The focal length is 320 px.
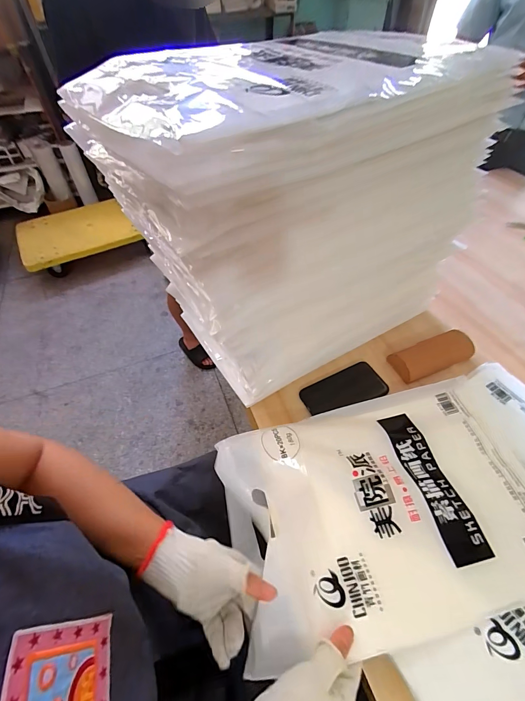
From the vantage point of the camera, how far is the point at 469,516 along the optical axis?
0.418 m

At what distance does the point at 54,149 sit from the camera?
6.595ft

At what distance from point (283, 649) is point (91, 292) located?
1.942 meters

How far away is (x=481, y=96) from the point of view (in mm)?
342

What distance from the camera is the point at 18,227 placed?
6.505ft

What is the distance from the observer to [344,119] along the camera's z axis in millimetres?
256

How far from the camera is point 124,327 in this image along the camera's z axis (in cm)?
177.4

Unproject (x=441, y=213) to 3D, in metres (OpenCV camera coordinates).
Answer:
(0.253, -0.193, 0.448)

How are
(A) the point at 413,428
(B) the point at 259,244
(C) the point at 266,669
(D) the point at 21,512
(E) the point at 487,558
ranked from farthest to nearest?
(A) the point at 413,428 > (E) the point at 487,558 > (C) the point at 266,669 > (B) the point at 259,244 > (D) the point at 21,512

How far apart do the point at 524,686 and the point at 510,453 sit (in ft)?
0.856

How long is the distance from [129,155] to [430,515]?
1.721 feet

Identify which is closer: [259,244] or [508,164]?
[259,244]

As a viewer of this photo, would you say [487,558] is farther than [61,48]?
No

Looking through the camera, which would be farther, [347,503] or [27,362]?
[27,362]

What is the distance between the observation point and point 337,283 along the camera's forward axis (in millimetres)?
411

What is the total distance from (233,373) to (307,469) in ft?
0.706

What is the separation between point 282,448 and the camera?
0.466 m

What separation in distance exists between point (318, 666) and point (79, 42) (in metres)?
1.137

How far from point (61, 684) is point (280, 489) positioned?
0.269m

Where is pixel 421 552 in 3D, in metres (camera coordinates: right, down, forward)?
(0.196, 0.248, 0.400)

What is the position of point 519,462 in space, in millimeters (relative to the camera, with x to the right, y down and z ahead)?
(378, 165, 476)

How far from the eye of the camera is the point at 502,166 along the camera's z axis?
1.141 meters

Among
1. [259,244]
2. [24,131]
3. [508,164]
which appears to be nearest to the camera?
[259,244]
